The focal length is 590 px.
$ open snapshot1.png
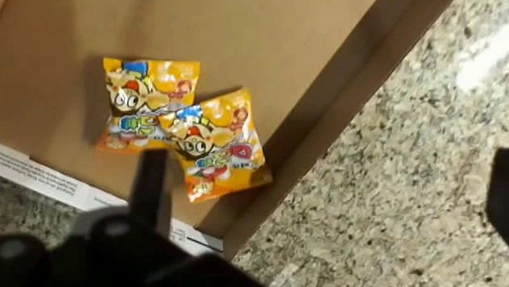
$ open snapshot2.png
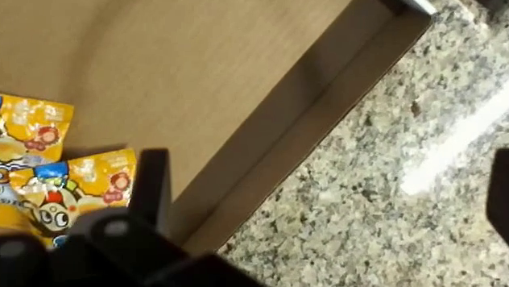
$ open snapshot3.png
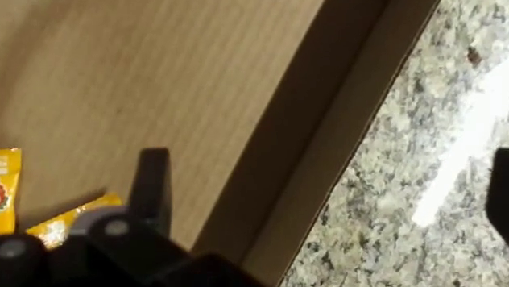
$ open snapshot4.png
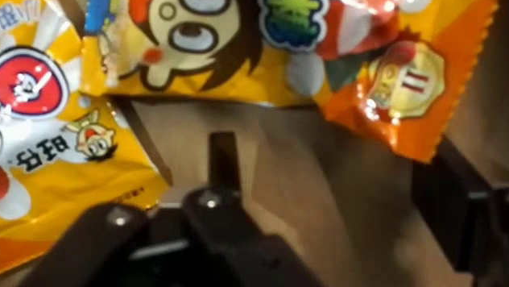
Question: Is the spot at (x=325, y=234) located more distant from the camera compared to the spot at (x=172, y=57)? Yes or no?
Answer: yes

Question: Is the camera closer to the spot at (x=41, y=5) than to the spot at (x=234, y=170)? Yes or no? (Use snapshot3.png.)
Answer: yes

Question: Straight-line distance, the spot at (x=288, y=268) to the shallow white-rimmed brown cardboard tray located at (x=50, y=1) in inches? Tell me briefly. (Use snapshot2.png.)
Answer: Looks like 10.9 inches.

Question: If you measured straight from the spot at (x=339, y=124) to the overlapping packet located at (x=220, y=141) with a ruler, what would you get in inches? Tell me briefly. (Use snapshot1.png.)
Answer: roughly 4.7 inches

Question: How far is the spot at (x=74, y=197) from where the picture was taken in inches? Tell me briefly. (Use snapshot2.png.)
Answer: 17.3 inches.

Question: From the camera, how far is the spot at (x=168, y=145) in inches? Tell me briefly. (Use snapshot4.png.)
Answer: It's roughly 7.5 inches from the lens.

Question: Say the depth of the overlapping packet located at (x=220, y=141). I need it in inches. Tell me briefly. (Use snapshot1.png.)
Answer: The camera is 23.3 inches from the overlapping packet located at (x=220, y=141).

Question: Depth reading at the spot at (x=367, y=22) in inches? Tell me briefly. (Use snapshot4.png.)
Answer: The spot at (x=367, y=22) sits about 5.5 inches away.

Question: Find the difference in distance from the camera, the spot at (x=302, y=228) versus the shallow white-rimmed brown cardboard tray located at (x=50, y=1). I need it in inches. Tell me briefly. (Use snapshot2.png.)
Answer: Looks like 3.6 inches.

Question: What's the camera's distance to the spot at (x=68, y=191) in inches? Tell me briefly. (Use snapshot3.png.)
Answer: Approximately 11.9 inches.

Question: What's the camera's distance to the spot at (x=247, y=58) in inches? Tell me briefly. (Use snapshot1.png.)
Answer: Close to 21.5 inches.

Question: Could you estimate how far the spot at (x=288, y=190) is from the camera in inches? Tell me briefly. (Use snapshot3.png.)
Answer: About 12.9 inches.

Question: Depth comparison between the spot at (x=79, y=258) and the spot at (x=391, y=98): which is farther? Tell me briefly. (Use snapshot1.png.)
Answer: The spot at (x=391, y=98) is further away.

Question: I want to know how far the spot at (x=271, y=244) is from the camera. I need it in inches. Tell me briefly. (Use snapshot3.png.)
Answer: Estimated at 12.8 inches.

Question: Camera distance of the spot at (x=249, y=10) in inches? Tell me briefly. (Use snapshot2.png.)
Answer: Its depth is about 15.7 inches.

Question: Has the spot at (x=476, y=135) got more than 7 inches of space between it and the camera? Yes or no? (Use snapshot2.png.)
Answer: yes

